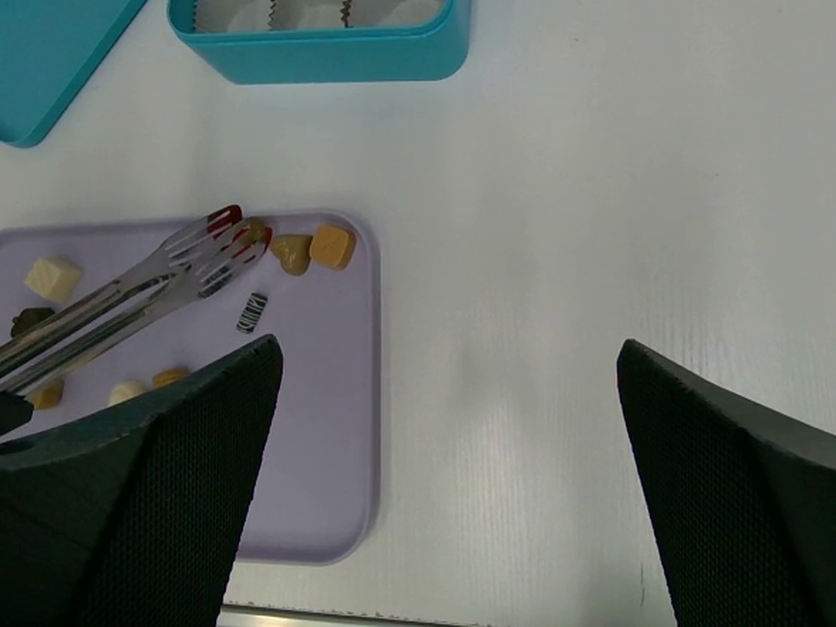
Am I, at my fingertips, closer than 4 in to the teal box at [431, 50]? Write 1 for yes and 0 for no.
0
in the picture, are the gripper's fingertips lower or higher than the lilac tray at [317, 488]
higher
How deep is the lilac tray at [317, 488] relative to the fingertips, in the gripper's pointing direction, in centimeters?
4.3 cm
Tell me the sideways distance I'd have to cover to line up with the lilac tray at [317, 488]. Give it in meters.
left by 0.085 m
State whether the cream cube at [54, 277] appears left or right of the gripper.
left
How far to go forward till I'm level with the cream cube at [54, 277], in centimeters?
16.5 cm
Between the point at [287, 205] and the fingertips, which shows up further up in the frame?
the point at [287, 205]
